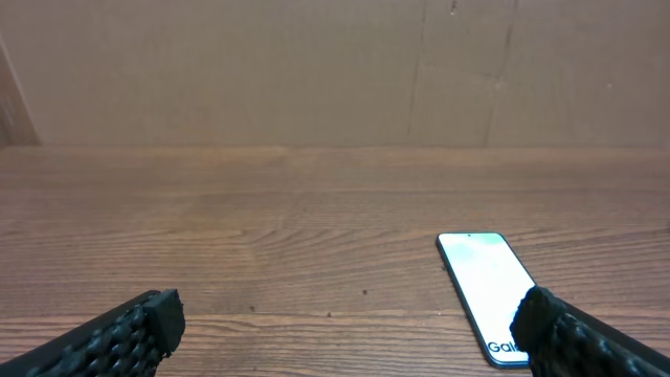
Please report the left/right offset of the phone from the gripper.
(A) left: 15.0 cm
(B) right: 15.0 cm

B

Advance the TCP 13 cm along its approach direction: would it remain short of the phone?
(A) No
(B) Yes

B

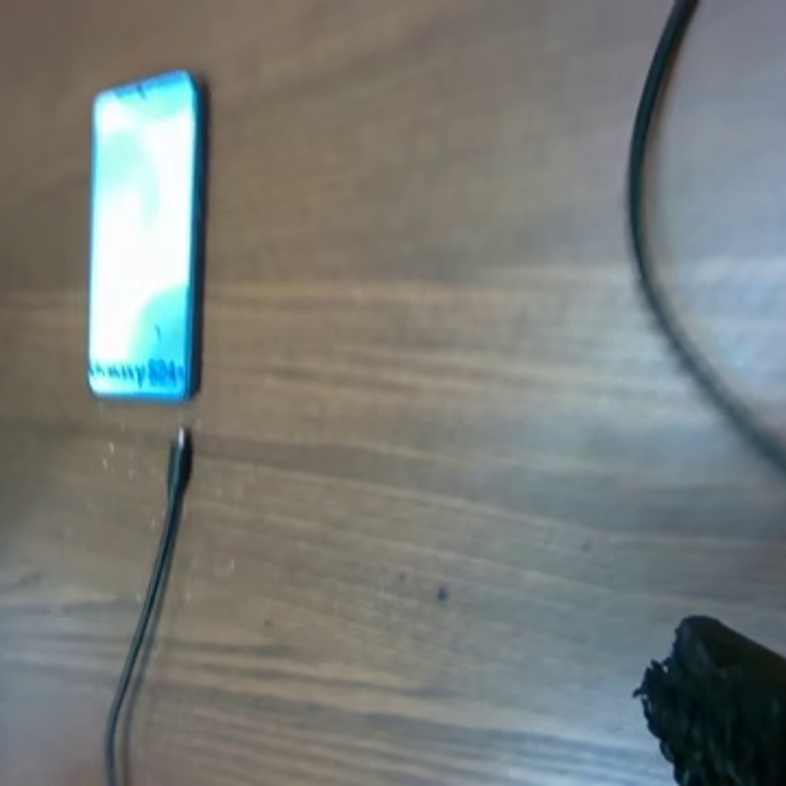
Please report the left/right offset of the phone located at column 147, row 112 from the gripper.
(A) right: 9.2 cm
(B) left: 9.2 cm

B

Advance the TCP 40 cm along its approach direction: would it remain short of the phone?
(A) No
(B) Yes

A

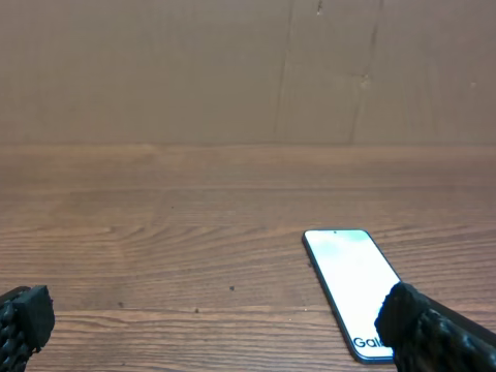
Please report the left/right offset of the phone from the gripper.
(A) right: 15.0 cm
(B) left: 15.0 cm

A

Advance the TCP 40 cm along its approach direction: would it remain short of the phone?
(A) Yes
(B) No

B

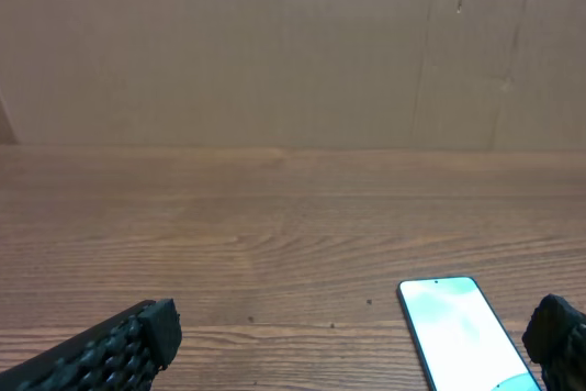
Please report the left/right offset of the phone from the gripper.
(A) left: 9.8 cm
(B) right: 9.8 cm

B

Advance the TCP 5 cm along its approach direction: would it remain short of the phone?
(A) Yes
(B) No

A

